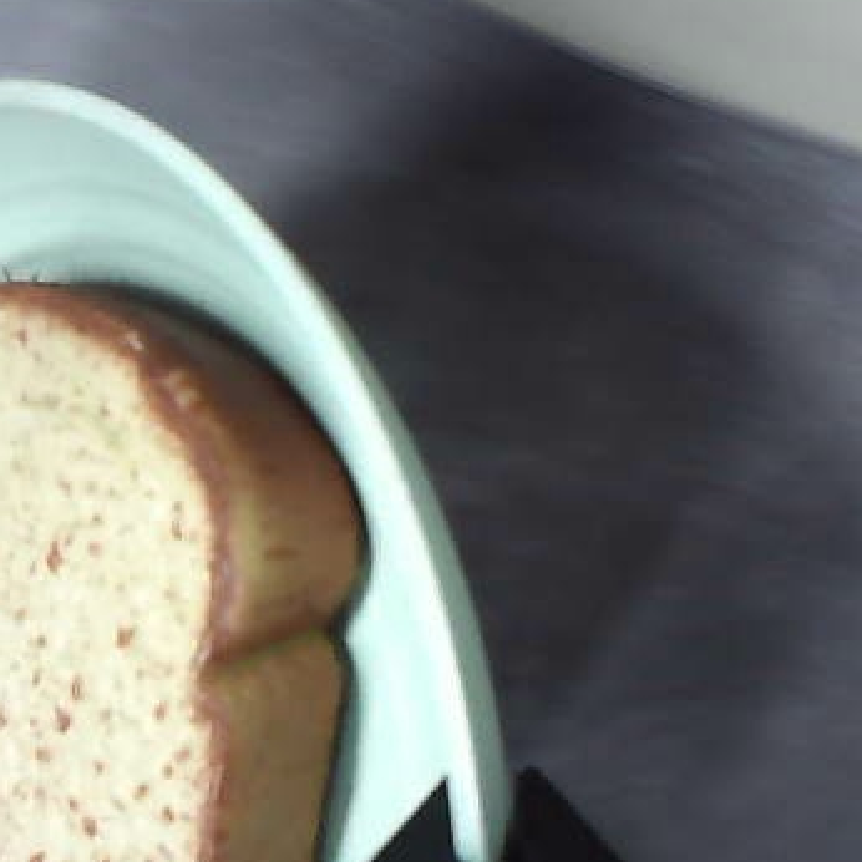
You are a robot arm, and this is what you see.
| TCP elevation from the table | 63mm |
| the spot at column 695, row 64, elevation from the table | 26mm |
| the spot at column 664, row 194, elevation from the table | 0mm |
